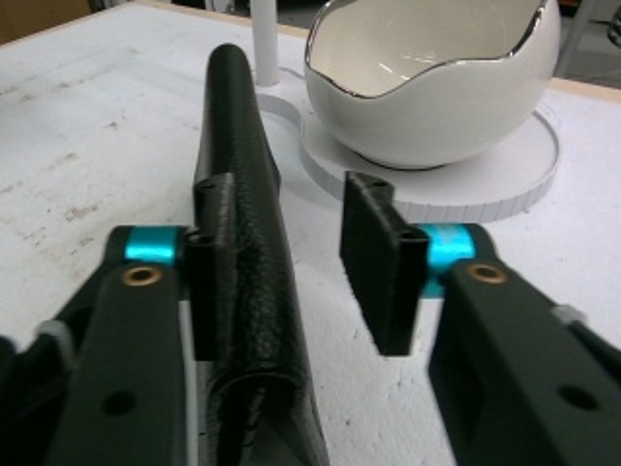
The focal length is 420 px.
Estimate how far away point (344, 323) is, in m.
0.20
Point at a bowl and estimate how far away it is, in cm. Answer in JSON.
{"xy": [429, 70], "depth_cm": 19.1}
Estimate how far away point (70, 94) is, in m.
0.42
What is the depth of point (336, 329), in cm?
19.6
